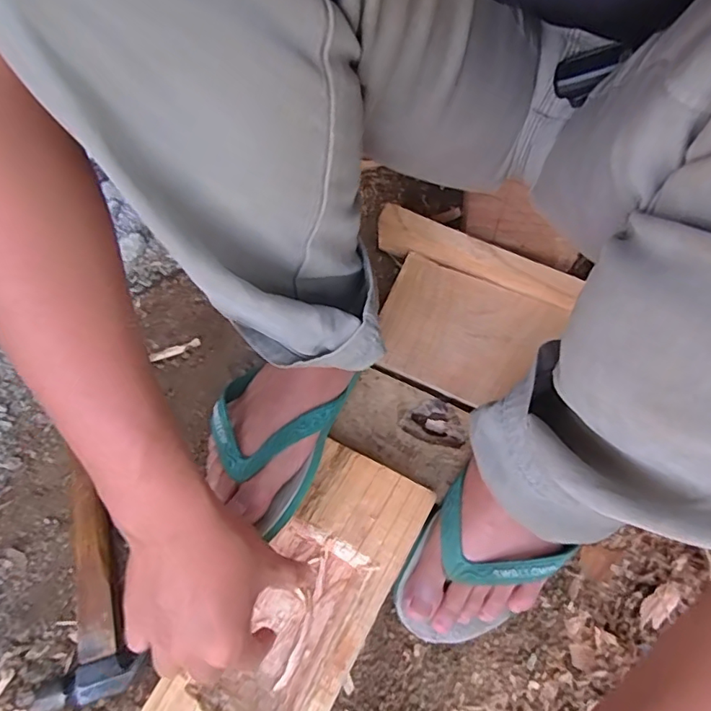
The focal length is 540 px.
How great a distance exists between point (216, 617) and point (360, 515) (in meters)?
0.153

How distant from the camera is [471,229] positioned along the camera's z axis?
0.563m

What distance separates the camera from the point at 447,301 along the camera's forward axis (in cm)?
55.2

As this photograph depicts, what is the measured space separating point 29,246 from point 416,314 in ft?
1.193

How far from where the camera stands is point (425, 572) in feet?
1.434

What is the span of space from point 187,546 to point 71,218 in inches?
7.62

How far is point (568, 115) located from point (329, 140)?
21.6 cm

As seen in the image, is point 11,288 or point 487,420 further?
point 487,420

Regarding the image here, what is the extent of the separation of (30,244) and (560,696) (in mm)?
492

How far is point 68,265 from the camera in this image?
0.910 feet

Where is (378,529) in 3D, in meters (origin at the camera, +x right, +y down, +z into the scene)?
(0.020, 0.145, 0.454)

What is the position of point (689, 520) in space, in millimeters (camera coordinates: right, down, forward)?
(103, 51, 165)

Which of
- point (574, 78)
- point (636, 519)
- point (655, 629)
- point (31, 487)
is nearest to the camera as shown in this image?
point (636, 519)

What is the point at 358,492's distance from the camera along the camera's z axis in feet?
1.526

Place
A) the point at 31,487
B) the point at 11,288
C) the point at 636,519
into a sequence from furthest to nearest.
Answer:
the point at 31,487 > the point at 11,288 > the point at 636,519

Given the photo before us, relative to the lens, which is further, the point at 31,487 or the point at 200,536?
the point at 31,487

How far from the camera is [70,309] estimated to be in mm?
279

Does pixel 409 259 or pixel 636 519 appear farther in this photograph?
pixel 409 259

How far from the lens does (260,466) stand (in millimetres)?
427

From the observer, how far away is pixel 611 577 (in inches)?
18.76

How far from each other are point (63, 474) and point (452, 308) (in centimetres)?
40.7

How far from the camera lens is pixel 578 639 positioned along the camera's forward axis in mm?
455

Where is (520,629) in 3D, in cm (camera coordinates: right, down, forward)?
(14.2, 23.3, 46.5)
